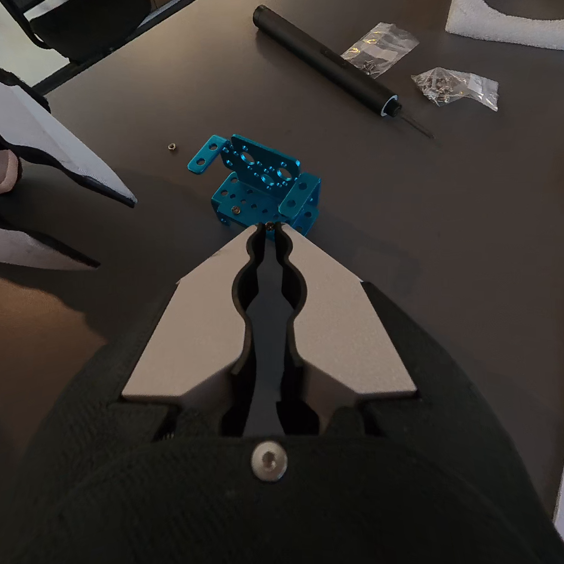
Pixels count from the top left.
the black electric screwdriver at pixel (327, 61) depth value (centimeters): 21.2
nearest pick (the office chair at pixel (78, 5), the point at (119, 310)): point at (119, 310)
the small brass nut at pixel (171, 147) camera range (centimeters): 21.0
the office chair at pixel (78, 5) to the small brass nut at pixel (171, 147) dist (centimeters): 194.8
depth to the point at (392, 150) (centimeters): 19.9
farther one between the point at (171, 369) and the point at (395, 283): point at (395, 283)
